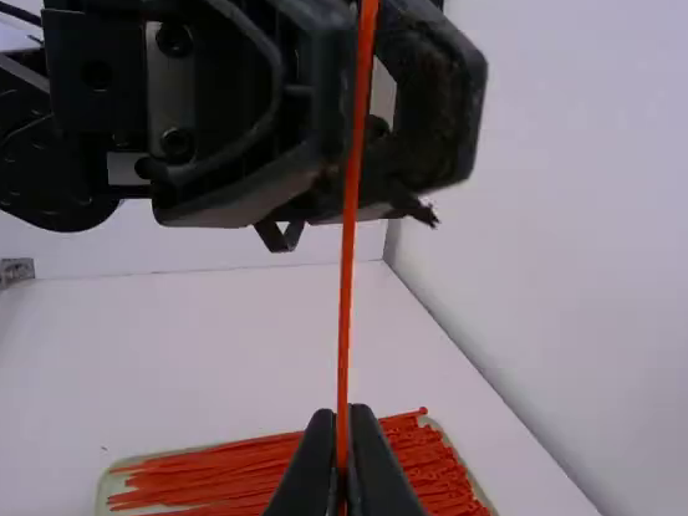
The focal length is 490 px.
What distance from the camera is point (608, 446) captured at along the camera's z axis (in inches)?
20.80

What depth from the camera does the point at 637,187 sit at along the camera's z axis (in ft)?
1.611

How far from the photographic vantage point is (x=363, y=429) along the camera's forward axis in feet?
0.264

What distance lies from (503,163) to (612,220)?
194 mm

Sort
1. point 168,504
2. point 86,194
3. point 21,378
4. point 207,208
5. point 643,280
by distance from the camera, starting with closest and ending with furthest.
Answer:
1. point 207,208
2. point 86,194
3. point 168,504
4. point 643,280
5. point 21,378

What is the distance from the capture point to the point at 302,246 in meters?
0.906

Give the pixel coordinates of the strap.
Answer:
(351, 236)

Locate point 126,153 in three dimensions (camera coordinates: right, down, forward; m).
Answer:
(-0.054, -0.026, 0.121)

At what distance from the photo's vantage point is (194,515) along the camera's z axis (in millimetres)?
449

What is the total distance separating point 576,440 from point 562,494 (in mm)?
67

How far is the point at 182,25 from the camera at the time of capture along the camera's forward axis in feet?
0.315

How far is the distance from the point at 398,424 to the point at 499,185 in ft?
1.160

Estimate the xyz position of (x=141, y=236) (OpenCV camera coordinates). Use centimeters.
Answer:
(-33.3, -3.5, 79.5)

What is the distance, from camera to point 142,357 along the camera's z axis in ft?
2.099

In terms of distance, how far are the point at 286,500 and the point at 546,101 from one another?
0.637 m

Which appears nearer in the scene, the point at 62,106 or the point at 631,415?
the point at 62,106

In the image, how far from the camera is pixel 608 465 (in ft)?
1.734

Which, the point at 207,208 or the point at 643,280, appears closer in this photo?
the point at 207,208
